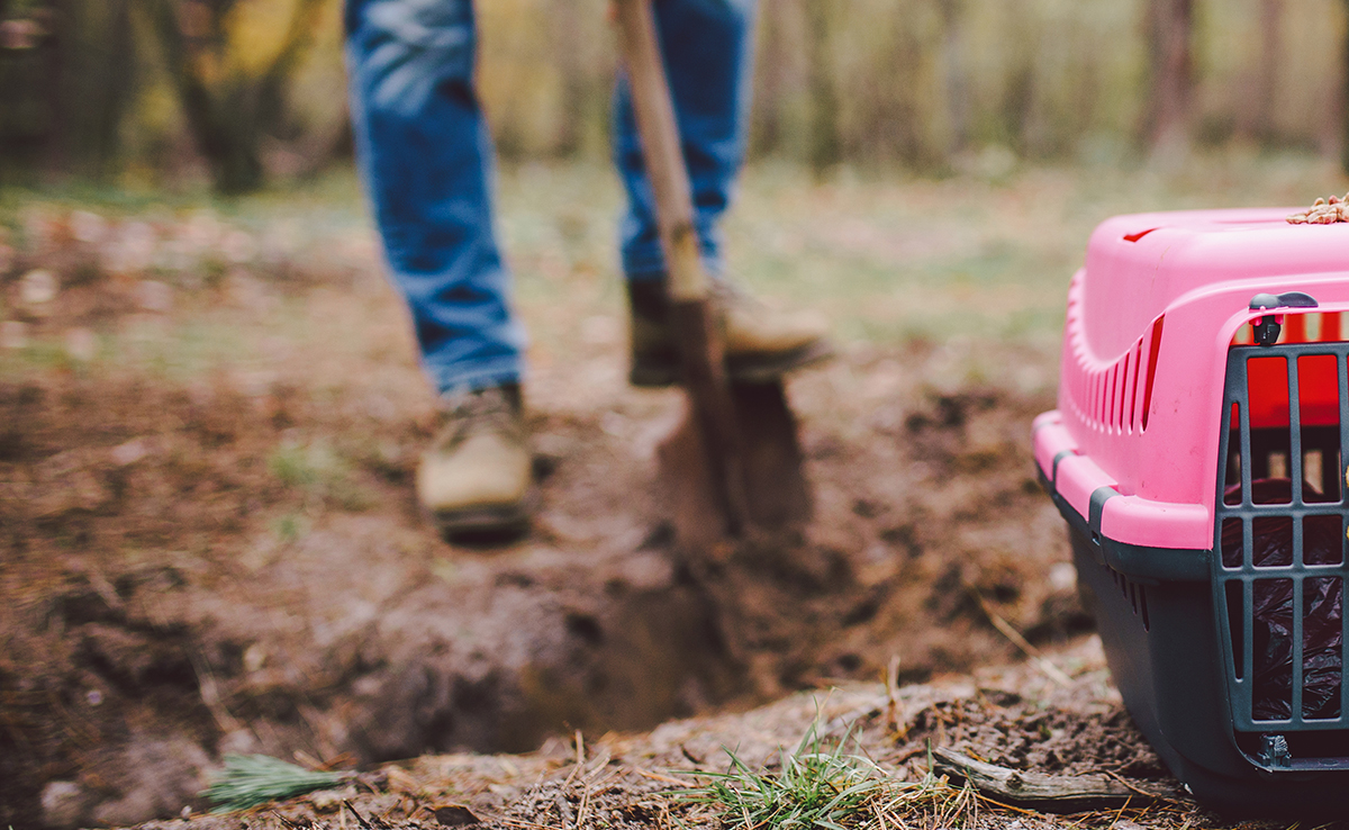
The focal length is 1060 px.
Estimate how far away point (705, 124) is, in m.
1.370
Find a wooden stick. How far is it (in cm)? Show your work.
Pixel: (1046, 787)
Opposite edges: (938, 770), (1169, 797)
Apparent size = sqrt((1169 - 938)^2 + (797 - 770)^2) = 233 px
Actual size: about 16.3 cm
Depth = focal length * actual size / apparent size = 1060 * 16.3 / 233 = 74.2 cm
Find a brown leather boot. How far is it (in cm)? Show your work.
Pixel: (741, 336)
Opposite edges: (633, 331), (832, 346)
Apparent size = sqrt((832 - 633)^2 + (346 - 331)^2) = 200 px
Actual size: about 25.3 cm
Depth = focal length * actual size / apparent size = 1060 * 25.3 / 200 = 134.1 cm
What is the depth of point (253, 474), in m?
1.277
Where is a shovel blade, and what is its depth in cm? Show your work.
Pixel: (757, 465)
Opposite edges: (672, 521), (795, 421)
Apparent size = sqrt((795 - 672)^2 + (521 - 421)^2) = 159 px
Actual size: about 19.8 cm
Depth = focal length * actual size / apparent size = 1060 * 19.8 / 159 = 132.0 cm
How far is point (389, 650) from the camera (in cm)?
106.0
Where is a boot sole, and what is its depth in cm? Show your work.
Pixel: (735, 367)
Opposite edges: (627, 378), (832, 353)
Apparent size = sqrt((832 - 627)^2 + (378 - 353)^2) = 207 px
Actual size: about 26.0 cm
Depth = focal length * actual size / apparent size = 1060 * 26.0 / 207 = 133.1 cm
